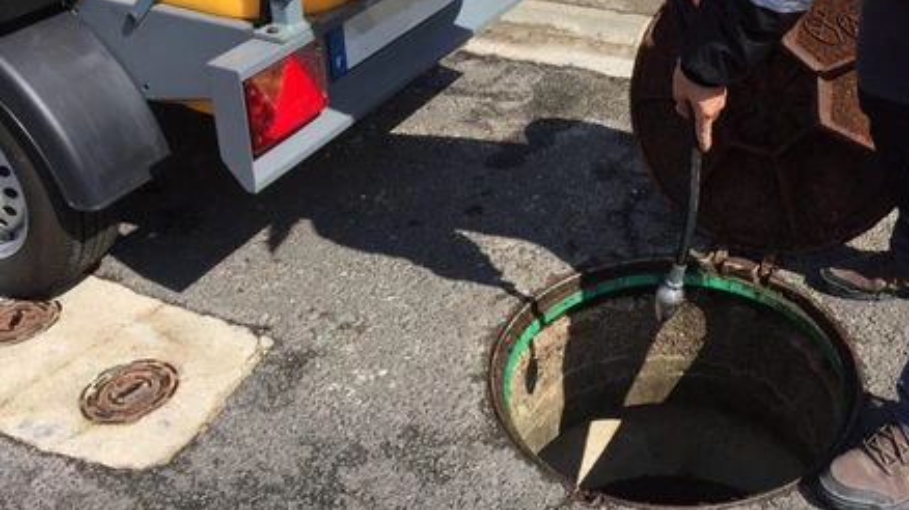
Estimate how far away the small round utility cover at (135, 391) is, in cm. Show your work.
Endpoints: (79, 410), (179, 373)
Real span ~ 27.2 cm
Span in the image = sqrt((179 - 79)**2 + (410 - 373)**2) = 107 px
Focal length ~ 1160 px
Distance = focal length * real span / span in the image = 1160 * 27.2 / 107 = 294.9 cm
